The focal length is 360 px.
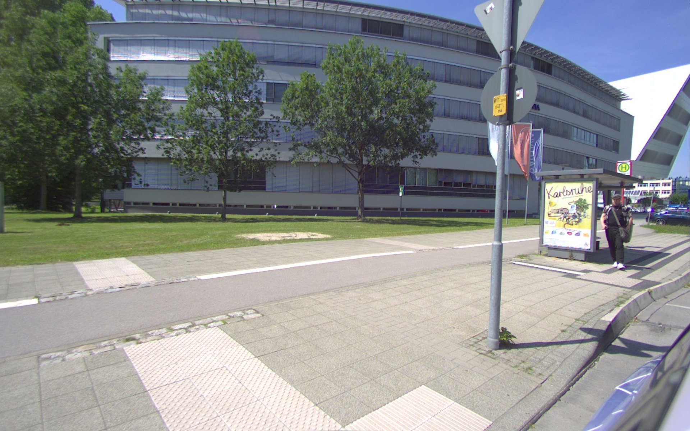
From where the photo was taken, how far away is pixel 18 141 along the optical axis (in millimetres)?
18094

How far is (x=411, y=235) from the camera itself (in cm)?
1431

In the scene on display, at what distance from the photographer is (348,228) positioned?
15.5 meters

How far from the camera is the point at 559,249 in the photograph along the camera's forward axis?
991 centimetres

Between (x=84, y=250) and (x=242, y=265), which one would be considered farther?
(x=84, y=250)

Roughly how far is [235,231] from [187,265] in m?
5.65

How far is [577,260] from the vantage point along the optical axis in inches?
360

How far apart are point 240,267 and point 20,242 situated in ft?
22.1

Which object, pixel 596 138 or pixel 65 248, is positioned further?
pixel 596 138

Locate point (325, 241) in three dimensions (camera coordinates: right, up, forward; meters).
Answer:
(-0.45, -0.90, 11.14)

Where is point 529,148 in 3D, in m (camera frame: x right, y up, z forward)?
(13.67, 4.36, 25.84)

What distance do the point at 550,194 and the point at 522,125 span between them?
1839cm

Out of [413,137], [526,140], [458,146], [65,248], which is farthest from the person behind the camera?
[458,146]

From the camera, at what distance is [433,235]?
14411 millimetres

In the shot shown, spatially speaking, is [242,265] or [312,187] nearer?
[242,265]

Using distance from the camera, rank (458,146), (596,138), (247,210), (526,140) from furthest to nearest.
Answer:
(596,138) > (458,146) > (247,210) > (526,140)

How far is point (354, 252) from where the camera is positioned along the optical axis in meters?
9.18

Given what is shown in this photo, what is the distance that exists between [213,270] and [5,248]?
546cm

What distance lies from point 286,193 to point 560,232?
2483cm

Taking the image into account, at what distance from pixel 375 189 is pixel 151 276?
28321 millimetres

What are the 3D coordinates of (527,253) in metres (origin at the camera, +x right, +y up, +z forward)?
(5.33, -1.14, 10.19)

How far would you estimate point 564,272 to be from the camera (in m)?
7.60

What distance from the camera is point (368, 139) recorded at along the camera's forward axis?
20.0 meters
